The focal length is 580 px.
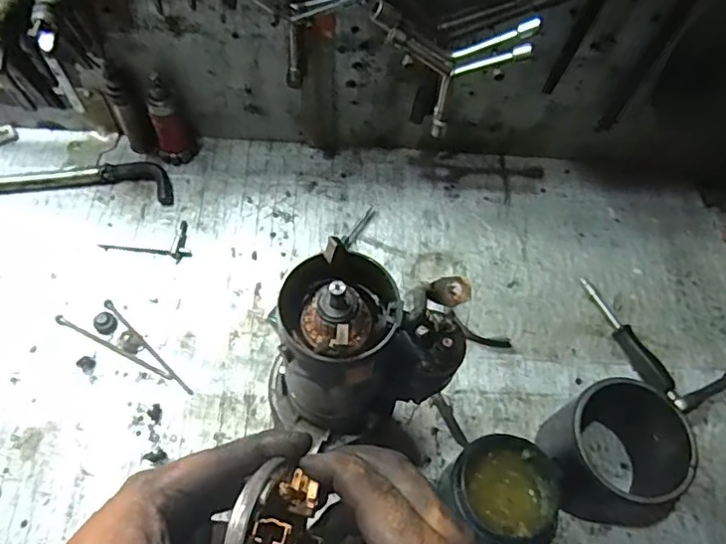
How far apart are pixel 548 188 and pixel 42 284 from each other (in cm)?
64.1

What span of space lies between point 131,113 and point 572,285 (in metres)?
0.576

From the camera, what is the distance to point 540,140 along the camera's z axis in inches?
30.15

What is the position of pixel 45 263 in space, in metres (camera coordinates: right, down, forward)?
(-0.373, -0.011, 0.679)

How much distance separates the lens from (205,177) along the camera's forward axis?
0.749 meters

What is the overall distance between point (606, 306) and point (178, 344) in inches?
19.40

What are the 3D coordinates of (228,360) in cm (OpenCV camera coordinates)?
(-14.7, 9.6, 63.0)

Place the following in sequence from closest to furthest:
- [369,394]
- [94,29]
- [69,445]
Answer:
[369,394], [69,445], [94,29]

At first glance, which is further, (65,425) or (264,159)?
(264,159)

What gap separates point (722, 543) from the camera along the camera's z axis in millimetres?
569

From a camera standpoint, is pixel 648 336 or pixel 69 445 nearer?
pixel 69 445

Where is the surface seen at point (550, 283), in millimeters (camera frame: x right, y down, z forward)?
(228, 14, 699)

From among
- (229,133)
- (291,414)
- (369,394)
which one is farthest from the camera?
(229,133)

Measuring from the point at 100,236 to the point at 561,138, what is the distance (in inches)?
23.44

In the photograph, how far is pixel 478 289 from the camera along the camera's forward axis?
0.691m

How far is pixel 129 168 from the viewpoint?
737 millimetres

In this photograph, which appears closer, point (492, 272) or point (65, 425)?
point (65, 425)

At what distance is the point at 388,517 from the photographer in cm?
26.4

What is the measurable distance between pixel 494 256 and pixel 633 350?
0.623ft

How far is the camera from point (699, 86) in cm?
71.4

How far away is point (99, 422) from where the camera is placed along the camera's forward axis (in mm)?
587

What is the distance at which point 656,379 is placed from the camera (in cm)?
63.2

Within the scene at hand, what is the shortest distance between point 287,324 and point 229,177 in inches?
17.56
